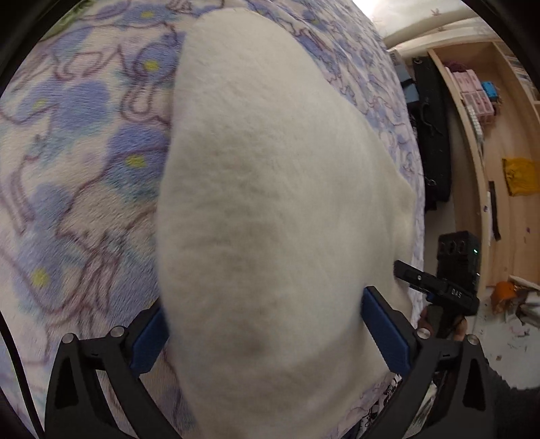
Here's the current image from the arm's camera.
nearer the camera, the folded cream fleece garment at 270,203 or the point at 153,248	folded cream fleece garment at 270,203
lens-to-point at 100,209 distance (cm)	8.7
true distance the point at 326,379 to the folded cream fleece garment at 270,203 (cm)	8.7
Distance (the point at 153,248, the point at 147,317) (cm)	4.4
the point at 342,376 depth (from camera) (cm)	8.9
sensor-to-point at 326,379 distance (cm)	7.9
